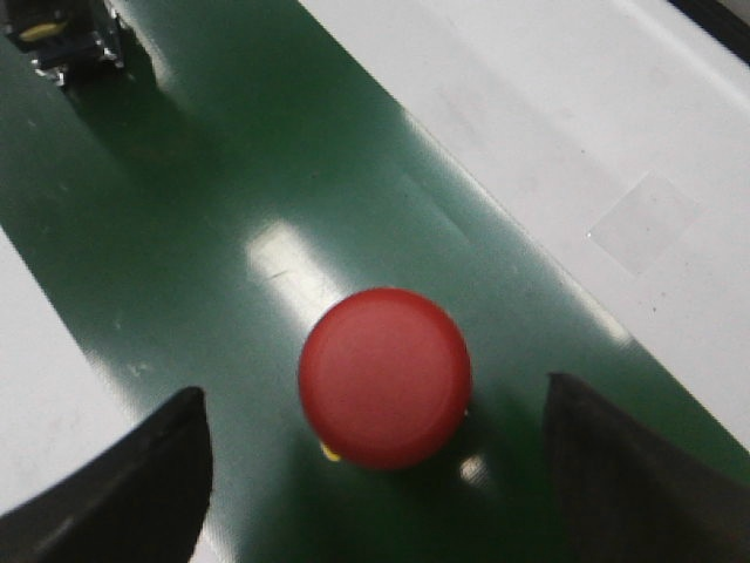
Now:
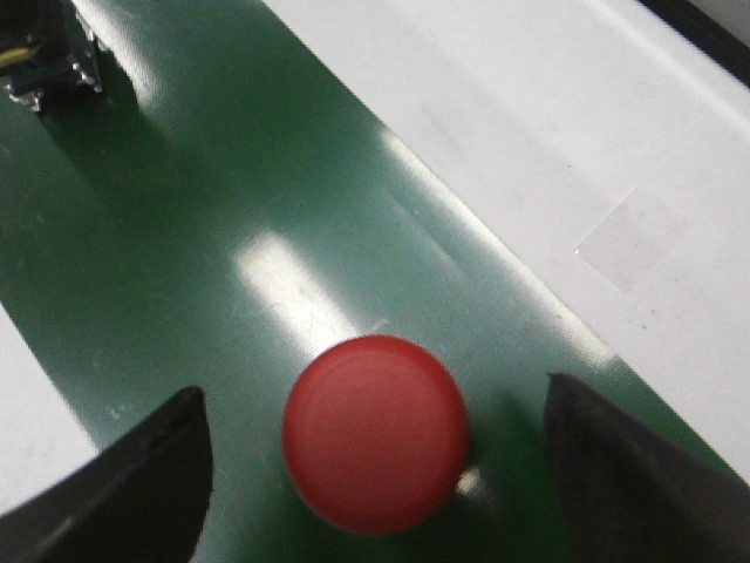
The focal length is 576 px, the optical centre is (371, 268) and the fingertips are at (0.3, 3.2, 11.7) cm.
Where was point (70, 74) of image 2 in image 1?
[94, 50]
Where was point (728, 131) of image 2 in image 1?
[739, 119]
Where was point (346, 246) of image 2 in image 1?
[356, 216]
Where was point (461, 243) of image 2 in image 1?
[470, 216]
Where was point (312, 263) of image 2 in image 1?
[323, 232]
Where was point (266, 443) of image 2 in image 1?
[278, 399]
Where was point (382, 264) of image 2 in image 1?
[392, 233]
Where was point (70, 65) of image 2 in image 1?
[94, 40]
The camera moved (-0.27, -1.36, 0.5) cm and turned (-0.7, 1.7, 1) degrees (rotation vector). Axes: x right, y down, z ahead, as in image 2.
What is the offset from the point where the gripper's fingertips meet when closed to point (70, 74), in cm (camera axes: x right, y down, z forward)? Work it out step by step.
Same point in image 1: (94, 50)
Lens distortion: small
With the camera's turn undone = (94, 50) rotated by (0.7, -1.7, -1) degrees = (67, 44)
Disparity in y = 44 - 74 = -30 px
Pixels from centre = 44 - 268 = -224 px
Depth = (focal length · move down - pixels from centre · move ahead) / disparity = (576 · (-1.36) - (-224) · 0.5) / (-30) = (-783.36 - (-112)) / (-30) = -671.36 / (-30) = 22.4 cm
Right of the camera ≈ -11.6 cm
Down from the camera ≈ -7.4 cm
From the fingertips = (right, down, depth) - fingertips = (-11.6, -7.4, 22.4) - (0.3, 3.2, 11.7) = (-11.9, -10.6, 10.7) cm
Would the fingertips close on that exact spot? no
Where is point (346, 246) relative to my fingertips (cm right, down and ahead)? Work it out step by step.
Same point in image 1: (356, 216)
Lens distortion: small
With the camera's turn undone = (356, 216) rotated by (0.7, -1.7, -1) degrees = (338, 209)
Disparity in y = 209 - 246 = -37 px
Pixels from centre = 209 - 268 = -59 px
Depth = (focal length · move down - pixels from centre · move ahead) / disparity = (576 · (-1.36) - (-59) · 0.5) / (-37) = (-783.36 - (-29.5)) / (-37) = -753.86 / (-37) = 20.4 cm
Right of the camera = (x - centre x) · depth / focal length = (346 - 371) · 20.4 / 576 = -0.9 cm
Down from the camera = (y - centre y) · depth / focal length = (246 - 268) · 20.4 / 576 = -0.8 cm
From the fingertips = (right, down, depth) - fingertips = (-0.9, -0.8, 20.4) - (0.3, 3.2, 11.7) = (-1.2, -4.0, 8.7) cm
Would the fingertips close on that exact spot? no
